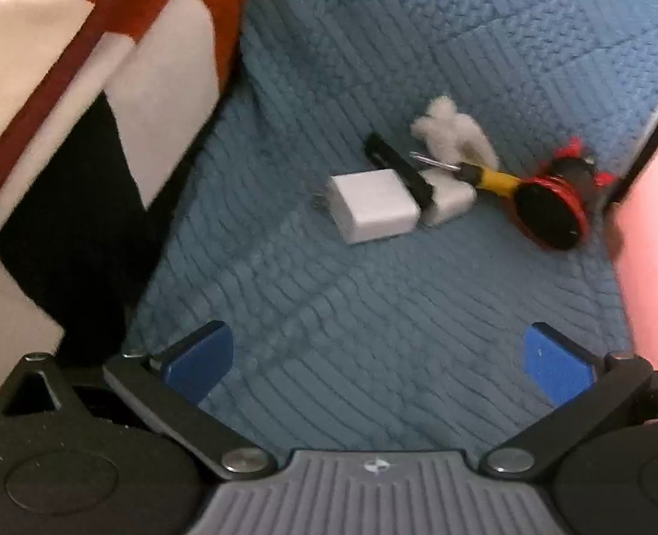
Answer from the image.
In this image, the depth of the spot at pixel [230, 41] is roughly 0.298 m.
The z-distance from the camera to the spot at pixel [654, 361] is 0.265 m.
Given the spot at pixel [71, 85] and the spot at pixel [127, 138], the farther one from the lens is the spot at pixel [127, 138].
The camera sees the spot at pixel [386, 3] at a depth of 0.281 m.
The depth of the spot at pixel [284, 360] is 0.257 m.
